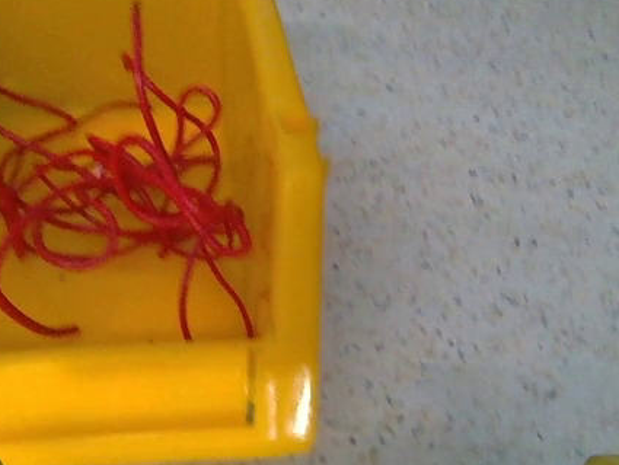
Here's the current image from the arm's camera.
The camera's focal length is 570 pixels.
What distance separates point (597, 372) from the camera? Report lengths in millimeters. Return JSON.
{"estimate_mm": 186}
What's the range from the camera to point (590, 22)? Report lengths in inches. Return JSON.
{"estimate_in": 13.7}
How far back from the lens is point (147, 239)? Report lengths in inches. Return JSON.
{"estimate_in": 7.7}
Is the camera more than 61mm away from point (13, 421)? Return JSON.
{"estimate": true}
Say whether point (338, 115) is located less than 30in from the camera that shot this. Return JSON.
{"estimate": true}
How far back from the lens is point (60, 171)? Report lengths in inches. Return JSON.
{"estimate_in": 8.5}
